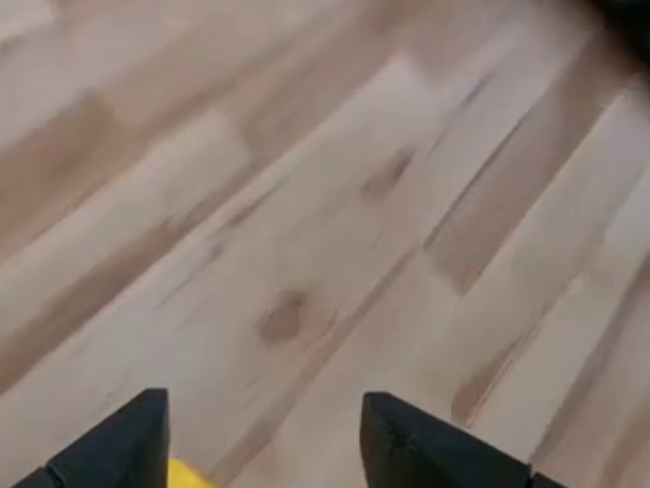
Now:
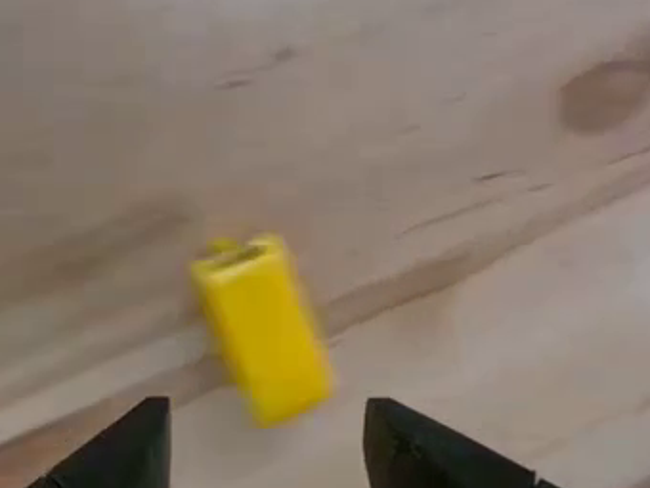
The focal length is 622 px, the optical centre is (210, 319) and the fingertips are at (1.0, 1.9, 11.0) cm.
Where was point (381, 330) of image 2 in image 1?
[248, 477]
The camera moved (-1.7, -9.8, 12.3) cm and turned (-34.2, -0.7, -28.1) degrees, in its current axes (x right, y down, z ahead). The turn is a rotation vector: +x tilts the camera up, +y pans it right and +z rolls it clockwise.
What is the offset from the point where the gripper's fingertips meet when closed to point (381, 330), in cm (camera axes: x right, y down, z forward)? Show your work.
Same point in image 1: (248, 477)
Lens distortion: small
Without the rotation = (248, 477) rotated by (34.2, 0.7, 28.1) degrees = (269, 110)
Shift in y = 110 − 330 = -220 px
Pixels from centre = 110 − 319 = -209 px
Depth = (focal length × move down − pixels from centre × move ahead) / shift = (622 × (-9.8) − (-209) × 12.3) / (-220) = (-6095.6 − (-2570.7)) / (-220) = -3524.9 / (-220) = 16.0 cm
Right of the camera = (x − centre x) × depth / focal length = (381 − 210) × 16.0 / 622 = 4.4 cm
Down from the camera = (y − centre y) × depth / focal length = (330 − 319) × 16.0 / 622 = 0.3 cm
Offset = (right, down, depth) − fingertips = (4.4, 0.3, 16.0) − (1.0, 1.9, 11.0) = (3.4, -1.6, 5.0) cm
Between the fingers? no
